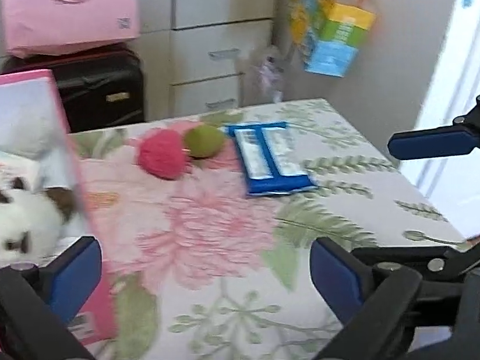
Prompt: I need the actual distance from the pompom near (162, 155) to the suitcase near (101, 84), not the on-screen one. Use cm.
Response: Looks like 52.3 cm.

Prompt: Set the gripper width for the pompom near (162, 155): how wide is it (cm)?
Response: Something like 5.6 cm.

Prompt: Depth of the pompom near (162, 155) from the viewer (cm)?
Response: Somewhere near 48.7 cm.

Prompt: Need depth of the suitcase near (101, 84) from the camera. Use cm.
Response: 95.7 cm, roughly.

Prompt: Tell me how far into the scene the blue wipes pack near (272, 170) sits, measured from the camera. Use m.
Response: Roughly 0.495 m.

